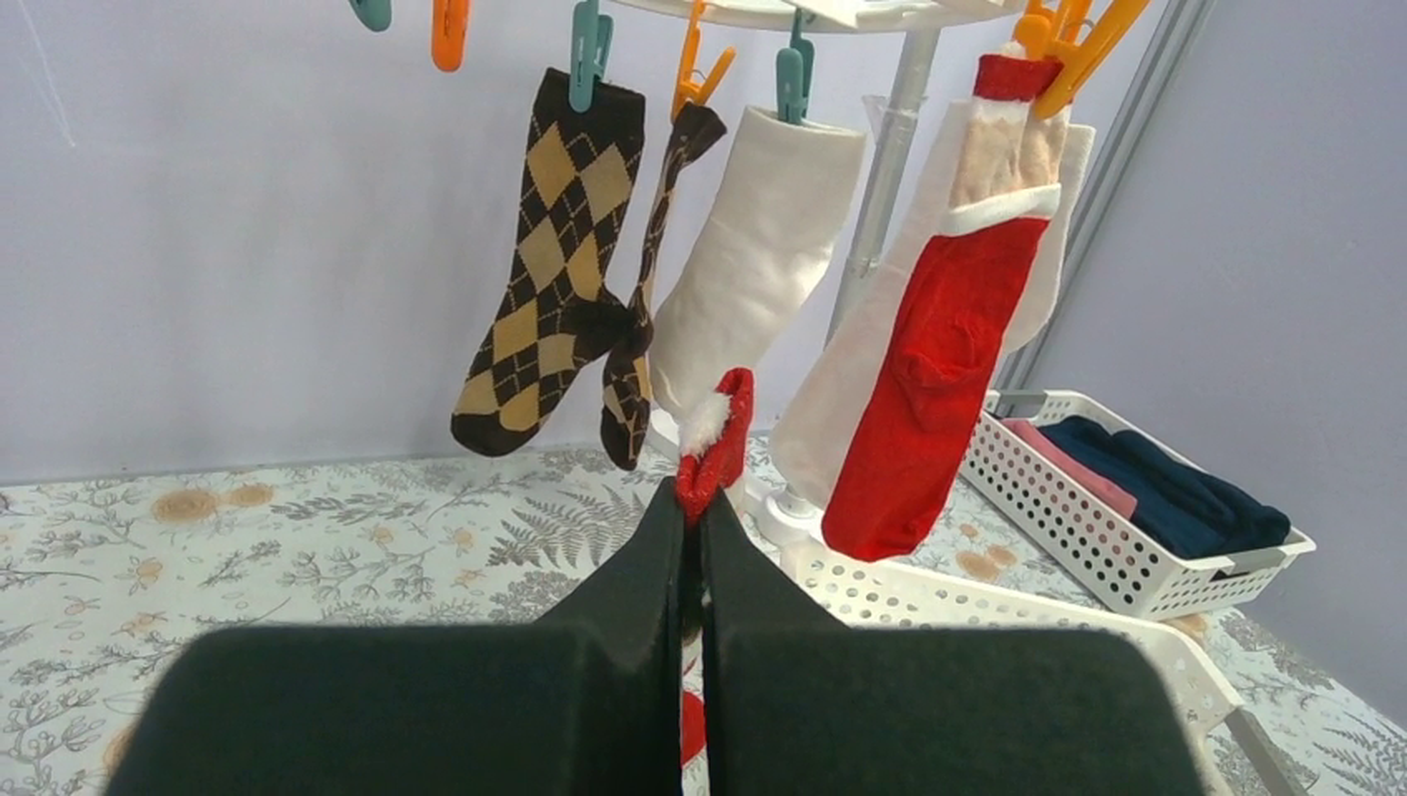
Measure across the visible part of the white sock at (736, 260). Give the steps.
Actual size: about 8.5 cm
Edge pixels: (696, 243), (810, 293)
Size in the image = sqrt((810 - 696)^2 + (293 - 243)^2) = 124 px
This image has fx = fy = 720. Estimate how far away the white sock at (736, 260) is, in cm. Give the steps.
Distance from the camera = focal length * actual size / size in the image = 720 * 8.5 / 124 = 49.4 cm
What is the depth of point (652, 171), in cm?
61.0
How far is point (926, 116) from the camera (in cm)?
70.8
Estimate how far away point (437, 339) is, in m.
0.594
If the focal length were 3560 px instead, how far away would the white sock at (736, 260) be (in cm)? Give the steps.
Distance from the camera = focal length * actual size / size in the image = 3560 * 8.5 / 124 = 244.0 cm
